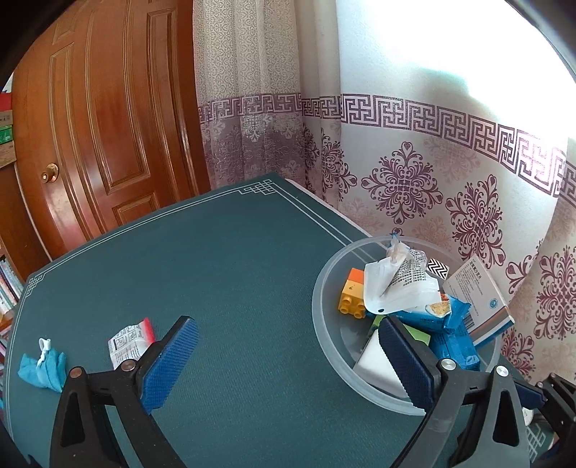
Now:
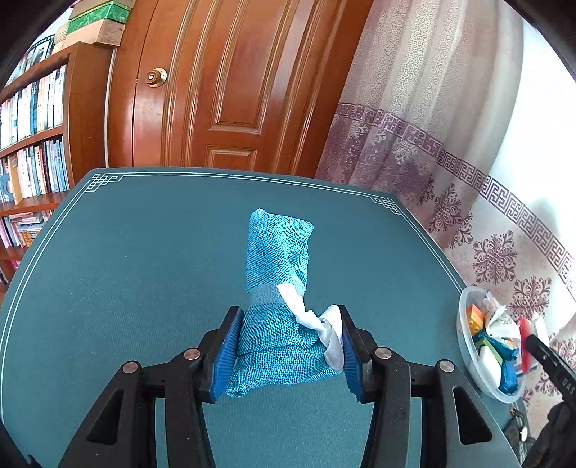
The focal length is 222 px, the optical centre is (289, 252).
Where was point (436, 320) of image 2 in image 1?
[294, 311]
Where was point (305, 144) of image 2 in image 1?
[193, 162]
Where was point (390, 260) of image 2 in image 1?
[233, 256]
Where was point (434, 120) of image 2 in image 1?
[274, 75]
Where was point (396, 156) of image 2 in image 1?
[248, 135]
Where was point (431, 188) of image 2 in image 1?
[314, 144]
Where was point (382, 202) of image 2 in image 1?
[252, 189]
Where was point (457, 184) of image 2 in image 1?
[325, 126]
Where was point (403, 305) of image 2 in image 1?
[235, 308]
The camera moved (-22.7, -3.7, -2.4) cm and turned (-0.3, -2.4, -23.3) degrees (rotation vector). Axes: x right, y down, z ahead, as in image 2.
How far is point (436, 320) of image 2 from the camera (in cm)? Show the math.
In image 1: (294, 311)
Lens distortion: too large to triangulate
Depth by eye ~ 26.2 cm
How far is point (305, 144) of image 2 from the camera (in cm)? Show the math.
In image 1: (193, 162)
Lens distortion: too large to triangulate
Depth by eye ~ 77.1 cm
